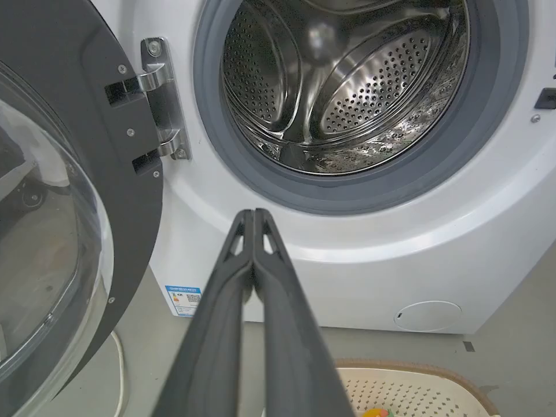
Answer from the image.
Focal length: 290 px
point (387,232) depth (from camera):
430 millimetres
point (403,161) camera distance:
416 millimetres
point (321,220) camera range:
425 millimetres
